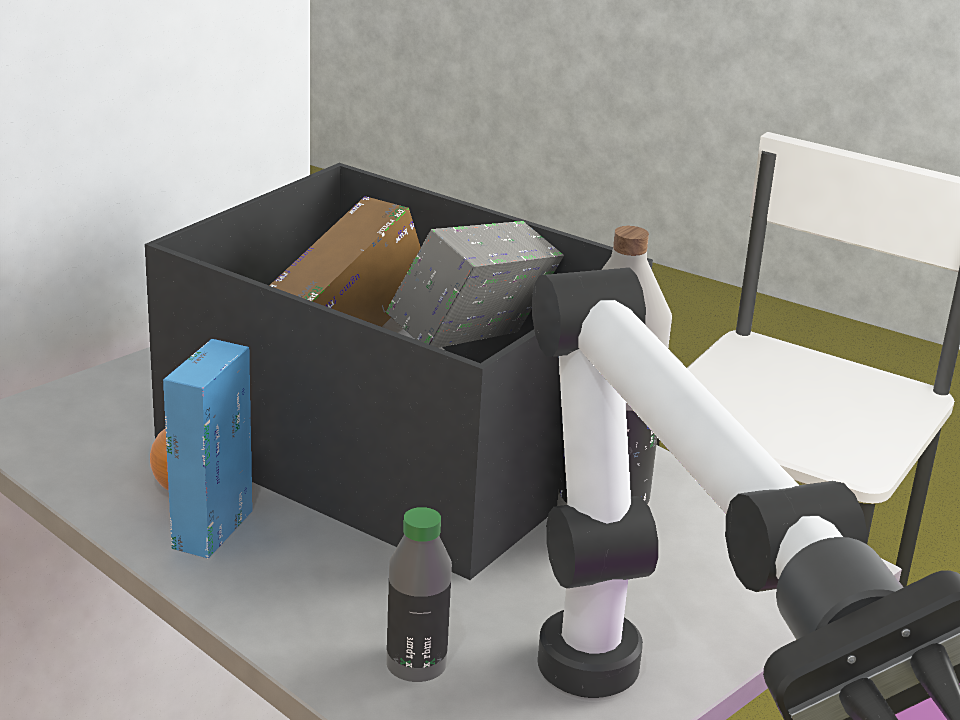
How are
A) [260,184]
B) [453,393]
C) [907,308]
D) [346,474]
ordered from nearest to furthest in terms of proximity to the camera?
[453,393], [346,474], [260,184], [907,308]

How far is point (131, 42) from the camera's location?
5.583 feet

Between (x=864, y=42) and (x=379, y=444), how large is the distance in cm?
270.4

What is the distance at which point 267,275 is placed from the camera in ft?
5.518

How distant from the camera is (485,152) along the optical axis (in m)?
4.495

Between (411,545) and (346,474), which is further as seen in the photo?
(346,474)

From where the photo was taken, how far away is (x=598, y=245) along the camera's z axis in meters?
1.571

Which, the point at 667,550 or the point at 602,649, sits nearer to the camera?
the point at 602,649

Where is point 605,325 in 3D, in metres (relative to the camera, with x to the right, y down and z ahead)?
(0.096, -0.026, 1.193)

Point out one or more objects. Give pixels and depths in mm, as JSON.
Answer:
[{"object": "bottle", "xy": [419, 599], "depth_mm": 1257}]

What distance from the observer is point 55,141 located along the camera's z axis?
5.506 ft

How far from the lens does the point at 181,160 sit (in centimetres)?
181.0

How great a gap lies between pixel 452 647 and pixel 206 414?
0.296 m

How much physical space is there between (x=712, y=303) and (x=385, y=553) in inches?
109.16

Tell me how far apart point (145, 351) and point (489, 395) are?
589 millimetres

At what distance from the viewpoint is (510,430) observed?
1403mm

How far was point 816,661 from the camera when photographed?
88.3cm

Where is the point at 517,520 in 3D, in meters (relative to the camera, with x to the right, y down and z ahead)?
(0.035, 0.152, 1.472)
